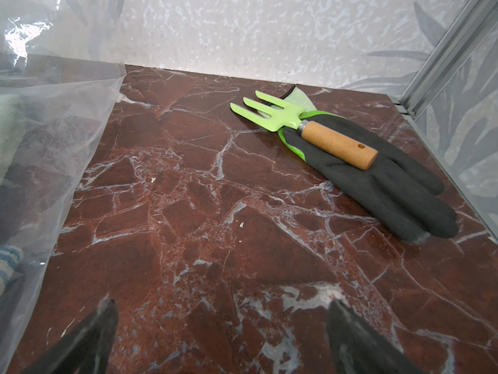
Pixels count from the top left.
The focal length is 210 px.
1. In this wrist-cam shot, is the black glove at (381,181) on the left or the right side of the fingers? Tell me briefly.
Should be right.
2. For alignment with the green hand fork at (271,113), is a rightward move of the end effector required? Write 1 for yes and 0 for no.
1
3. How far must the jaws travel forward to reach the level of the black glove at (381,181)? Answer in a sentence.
That'd be 5.1 inches.
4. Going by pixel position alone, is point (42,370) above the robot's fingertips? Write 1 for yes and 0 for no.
0.
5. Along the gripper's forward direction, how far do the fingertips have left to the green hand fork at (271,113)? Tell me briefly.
Something like 9.6 inches.
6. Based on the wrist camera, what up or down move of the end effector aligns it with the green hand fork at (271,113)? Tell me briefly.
Estimate: 1.7 inches up.
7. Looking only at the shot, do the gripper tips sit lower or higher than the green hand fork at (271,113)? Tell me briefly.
The gripper tips are lower in the shot.
